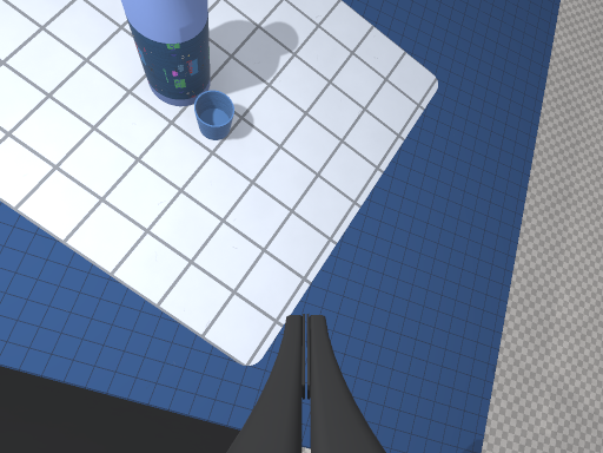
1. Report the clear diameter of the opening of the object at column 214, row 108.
3.7 cm
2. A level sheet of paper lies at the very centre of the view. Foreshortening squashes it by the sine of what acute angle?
74 degrees
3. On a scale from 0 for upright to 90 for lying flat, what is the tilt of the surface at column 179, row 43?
0 degrees
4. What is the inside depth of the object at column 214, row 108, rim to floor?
3.2 cm
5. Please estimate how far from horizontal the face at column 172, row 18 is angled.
60 degrees
